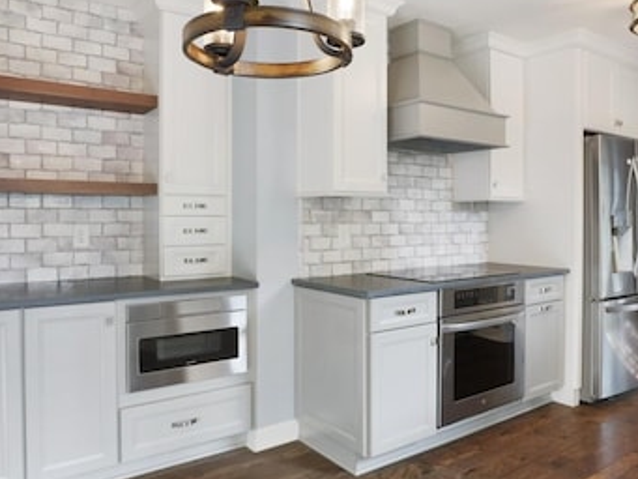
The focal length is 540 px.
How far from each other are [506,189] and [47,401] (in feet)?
10.1

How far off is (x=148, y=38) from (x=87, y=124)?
2.00 feet

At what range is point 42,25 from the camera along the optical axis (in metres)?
2.86

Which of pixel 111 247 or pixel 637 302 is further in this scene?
pixel 637 302

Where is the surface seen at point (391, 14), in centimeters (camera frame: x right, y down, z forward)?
(42, -130, 306)

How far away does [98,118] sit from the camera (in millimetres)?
3020

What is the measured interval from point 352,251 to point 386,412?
3.54 feet

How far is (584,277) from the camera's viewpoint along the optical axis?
3.67 meters

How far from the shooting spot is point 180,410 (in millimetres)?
2775

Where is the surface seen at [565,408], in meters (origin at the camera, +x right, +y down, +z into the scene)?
(1.64, 1.12, 3.60)

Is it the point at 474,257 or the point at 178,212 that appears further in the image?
the point at 474,257

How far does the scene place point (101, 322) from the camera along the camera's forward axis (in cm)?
253

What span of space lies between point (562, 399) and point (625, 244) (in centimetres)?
117

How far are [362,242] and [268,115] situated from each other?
1.04 metres

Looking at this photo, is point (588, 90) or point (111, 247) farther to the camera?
point (588, 90)

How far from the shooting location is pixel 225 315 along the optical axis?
2.87 metres

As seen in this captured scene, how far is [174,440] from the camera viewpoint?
276 cm

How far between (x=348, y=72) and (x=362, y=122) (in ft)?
0.93

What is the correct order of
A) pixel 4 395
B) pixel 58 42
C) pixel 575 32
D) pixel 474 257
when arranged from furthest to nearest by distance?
pixel 474 257 → pixel 575 32 → pixel 58 42 → pixel 4 395

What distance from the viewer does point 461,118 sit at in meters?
3.32

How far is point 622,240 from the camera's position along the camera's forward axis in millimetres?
3736

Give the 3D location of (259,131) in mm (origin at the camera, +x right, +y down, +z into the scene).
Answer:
(-326, -592, 2938)

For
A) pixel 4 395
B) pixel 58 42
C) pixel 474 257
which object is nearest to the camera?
pixel 4 395
